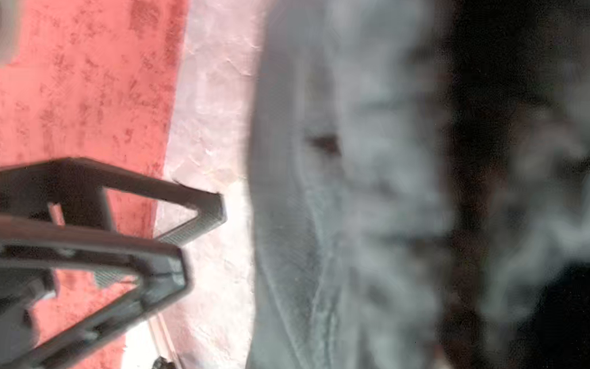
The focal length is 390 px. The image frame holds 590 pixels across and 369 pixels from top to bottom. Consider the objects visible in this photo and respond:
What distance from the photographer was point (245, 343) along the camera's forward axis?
31.7 centimetres

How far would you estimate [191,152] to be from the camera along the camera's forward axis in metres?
0.470

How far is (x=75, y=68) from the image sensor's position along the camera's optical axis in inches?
21.58

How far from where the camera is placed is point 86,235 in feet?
0.452

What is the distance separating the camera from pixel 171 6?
0.564 m

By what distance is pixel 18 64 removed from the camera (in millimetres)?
526

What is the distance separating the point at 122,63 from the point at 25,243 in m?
0.478

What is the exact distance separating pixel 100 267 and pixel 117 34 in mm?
481

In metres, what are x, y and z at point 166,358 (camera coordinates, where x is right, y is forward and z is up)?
(-0.145, 0.499, -0.195)

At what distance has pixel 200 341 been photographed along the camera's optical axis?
1.326ft

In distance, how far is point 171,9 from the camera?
565 millimetres

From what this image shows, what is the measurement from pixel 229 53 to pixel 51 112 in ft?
0.908

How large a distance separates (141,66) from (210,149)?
0.220 meters

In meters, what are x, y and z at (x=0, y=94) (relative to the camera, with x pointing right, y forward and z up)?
(-0.310, 0.529, 0.089)

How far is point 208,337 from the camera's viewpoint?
0.389 m

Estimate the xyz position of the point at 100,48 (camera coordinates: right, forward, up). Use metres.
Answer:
(-0.220, 0.550, 0.150)
